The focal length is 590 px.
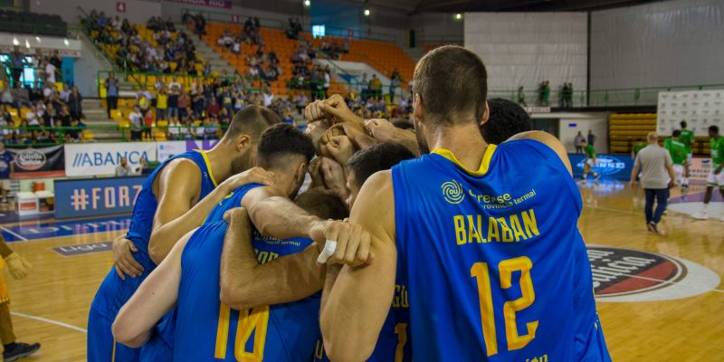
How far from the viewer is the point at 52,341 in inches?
230

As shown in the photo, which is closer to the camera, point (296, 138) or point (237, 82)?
point (296, 138)

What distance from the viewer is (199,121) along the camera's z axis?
19250 mm

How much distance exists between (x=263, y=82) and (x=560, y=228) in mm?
22618

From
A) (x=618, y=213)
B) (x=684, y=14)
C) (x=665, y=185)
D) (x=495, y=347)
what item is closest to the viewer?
(x=495, y=347)

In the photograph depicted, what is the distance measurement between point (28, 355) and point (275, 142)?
431cm

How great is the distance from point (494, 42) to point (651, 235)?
65.4ft

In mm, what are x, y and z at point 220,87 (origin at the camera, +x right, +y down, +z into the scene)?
(-5002, -3308, 20734)

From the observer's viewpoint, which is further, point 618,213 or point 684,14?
point 684,14

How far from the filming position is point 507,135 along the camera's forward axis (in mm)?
2447

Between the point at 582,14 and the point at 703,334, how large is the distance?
26.8 meters

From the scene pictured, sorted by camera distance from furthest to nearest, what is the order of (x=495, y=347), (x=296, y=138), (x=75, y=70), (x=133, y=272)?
1. (x=75, y=70)
2. (x=133, y=272)
3. (x=296, y=138)
4. (x=495, y=347)

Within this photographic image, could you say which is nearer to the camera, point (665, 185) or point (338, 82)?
point (665, 185)

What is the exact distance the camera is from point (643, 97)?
2783cm

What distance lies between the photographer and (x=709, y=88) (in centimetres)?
2523

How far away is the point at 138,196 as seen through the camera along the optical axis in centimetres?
335

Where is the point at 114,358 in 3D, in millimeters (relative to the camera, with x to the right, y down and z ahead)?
(-1253, 900, 2971)

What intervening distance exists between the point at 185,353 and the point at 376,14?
3589 cm

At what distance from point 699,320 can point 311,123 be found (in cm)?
515

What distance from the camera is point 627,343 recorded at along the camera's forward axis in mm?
5652

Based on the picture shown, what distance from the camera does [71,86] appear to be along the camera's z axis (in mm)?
19234

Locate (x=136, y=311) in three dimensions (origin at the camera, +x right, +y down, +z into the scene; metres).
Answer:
(-0.81, 0.47, 2.11)

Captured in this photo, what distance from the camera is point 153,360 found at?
235 centimetres
